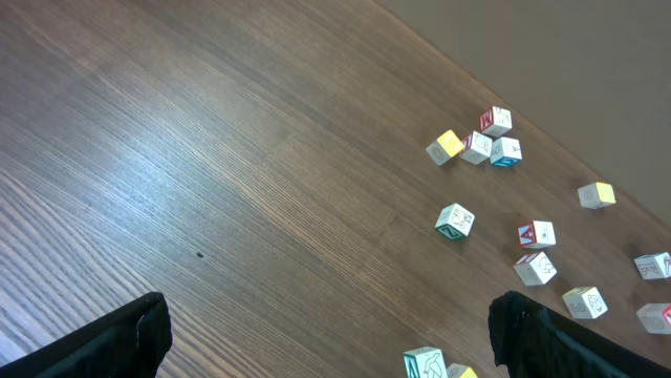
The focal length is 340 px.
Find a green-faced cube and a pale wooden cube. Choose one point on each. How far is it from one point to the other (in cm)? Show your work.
Green-faced cube: pixel (457, 218), depth ≈ 40.5 cm
Pale wooden cube: pixel (535, 268), depth ≈ 41.2 cm
Difference across the image ≈ 11.6 cm
Depth difference = 41.2 − 40.5 = 0.7 cm
Straight-line distance = √(difference across the image² + depth difference²) = √(11.6² + 0.7²) = 11.6 cm
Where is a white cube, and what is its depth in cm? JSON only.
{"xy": [583, 299], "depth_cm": 41.7}
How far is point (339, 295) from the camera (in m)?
0.36
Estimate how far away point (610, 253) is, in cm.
49.5
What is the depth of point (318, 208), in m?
0.39
